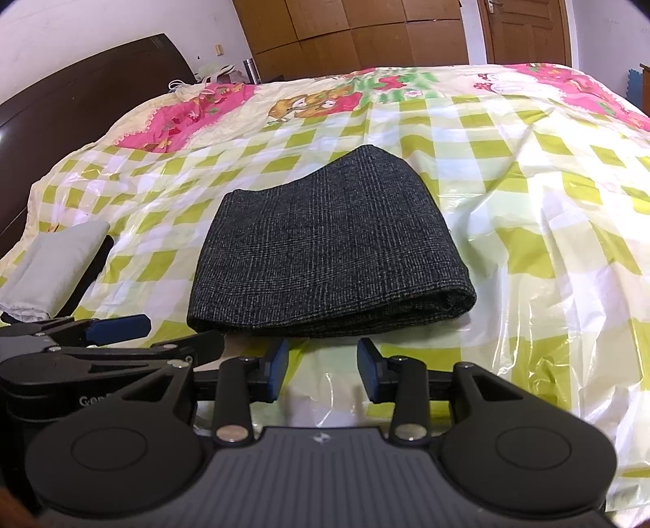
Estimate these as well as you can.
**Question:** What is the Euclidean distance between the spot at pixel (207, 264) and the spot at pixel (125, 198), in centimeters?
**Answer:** The distance is about 54.0 centimeters.

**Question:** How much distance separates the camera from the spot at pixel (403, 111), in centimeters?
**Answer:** 50.6 centimeters or so.

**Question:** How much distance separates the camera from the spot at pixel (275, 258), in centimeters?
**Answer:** Close to 25.3 centimeters.

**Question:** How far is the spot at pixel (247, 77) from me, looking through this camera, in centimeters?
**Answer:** The spot at pixel (247, 77) sits about 164.1 centimeters away.

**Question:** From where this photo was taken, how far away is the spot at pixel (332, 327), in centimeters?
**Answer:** About 20.7 centimeters.

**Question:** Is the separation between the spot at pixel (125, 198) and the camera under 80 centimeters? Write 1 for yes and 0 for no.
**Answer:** 1

